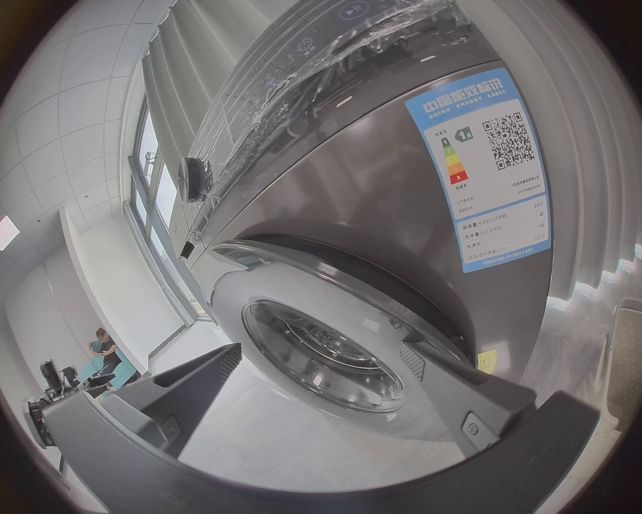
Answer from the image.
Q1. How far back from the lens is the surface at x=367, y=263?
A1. Depth: 12.6 centimetres.

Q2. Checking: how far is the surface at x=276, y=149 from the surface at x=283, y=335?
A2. I get 37.0 centimetres.

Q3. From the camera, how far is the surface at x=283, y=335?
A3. Somewhere near 37.1 centimetres.

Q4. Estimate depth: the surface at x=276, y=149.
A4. Roughly 11.2 centimetres.

